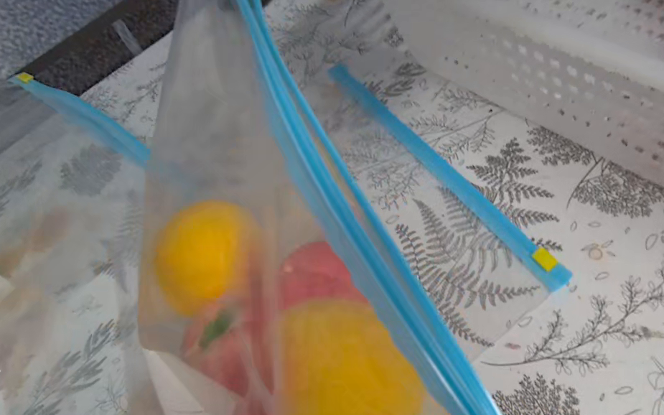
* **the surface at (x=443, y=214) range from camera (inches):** 12.4
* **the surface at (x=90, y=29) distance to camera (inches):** 21.4
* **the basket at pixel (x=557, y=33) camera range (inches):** 9.0
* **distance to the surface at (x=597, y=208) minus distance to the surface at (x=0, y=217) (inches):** -6.6
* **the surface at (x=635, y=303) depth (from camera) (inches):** 9.6
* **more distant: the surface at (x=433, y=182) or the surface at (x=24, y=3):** surface at (x=24, y=3)
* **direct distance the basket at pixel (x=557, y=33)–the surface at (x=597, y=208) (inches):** 4.3
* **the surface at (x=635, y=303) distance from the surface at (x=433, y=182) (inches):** 5.7
